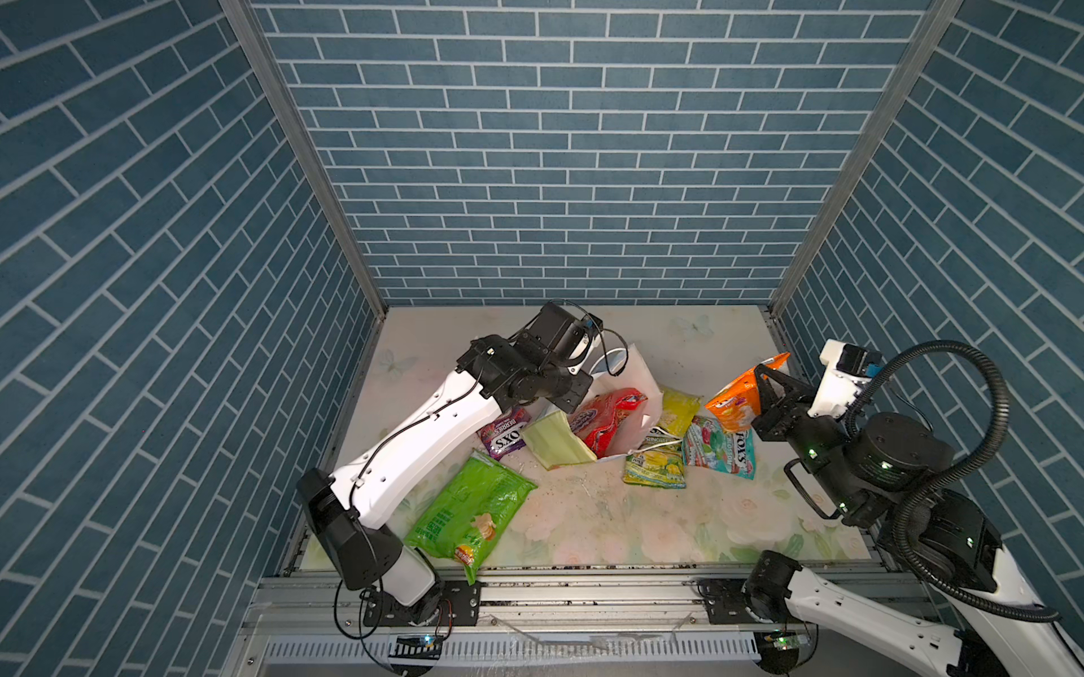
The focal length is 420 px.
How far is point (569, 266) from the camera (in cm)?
116.1
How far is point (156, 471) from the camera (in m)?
0.57
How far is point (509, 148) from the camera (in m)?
0.91
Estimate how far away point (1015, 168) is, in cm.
60.7
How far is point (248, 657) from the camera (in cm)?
70.4
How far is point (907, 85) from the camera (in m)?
0.79
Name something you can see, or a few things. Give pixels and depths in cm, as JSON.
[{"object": "bright green snack packet", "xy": [463, 522], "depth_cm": 80.4}, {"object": "aluminium mounting rail", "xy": [531, 626], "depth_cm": 73.7}]
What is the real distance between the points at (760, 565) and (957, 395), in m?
0.44
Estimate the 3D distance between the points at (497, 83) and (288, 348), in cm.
67.8
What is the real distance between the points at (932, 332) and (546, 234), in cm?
82.3
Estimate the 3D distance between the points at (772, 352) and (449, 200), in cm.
94.5
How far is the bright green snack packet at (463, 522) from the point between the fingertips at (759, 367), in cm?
60.6
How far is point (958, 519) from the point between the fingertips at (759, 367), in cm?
24.7
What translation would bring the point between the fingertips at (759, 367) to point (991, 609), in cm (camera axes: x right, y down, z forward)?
9.9, 19.7, -21.4
